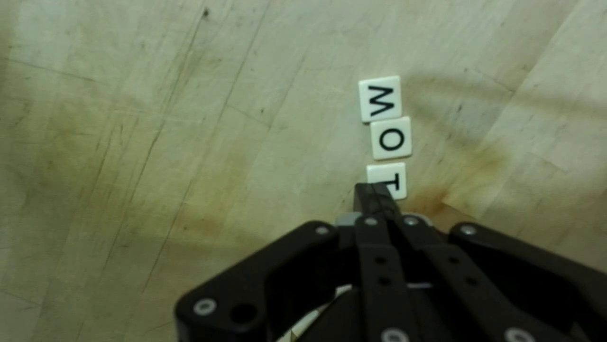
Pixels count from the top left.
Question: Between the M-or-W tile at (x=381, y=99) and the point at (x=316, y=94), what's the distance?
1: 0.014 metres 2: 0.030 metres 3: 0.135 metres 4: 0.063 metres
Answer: 2: 0.030 metres

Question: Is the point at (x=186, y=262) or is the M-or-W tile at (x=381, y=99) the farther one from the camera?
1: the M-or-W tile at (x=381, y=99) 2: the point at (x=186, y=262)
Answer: 2: the point at (x=186, y=262)

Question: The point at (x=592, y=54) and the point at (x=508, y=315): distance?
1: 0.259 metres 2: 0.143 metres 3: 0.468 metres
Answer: 2: 0.143 metres

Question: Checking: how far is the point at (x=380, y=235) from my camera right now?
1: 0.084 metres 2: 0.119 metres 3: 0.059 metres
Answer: 2: 0.119 metres

